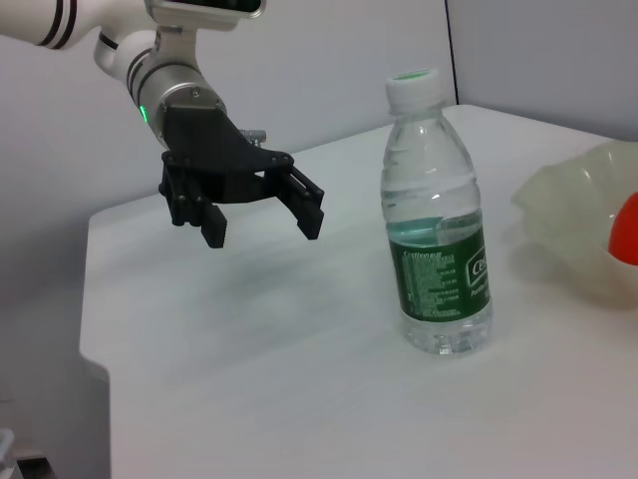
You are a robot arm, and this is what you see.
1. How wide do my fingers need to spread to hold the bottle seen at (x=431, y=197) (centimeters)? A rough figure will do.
~6 centimeters
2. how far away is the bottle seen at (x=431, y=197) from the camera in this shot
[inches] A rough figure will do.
~14 inches
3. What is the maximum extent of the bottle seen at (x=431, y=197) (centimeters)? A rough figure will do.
~18 centimeters
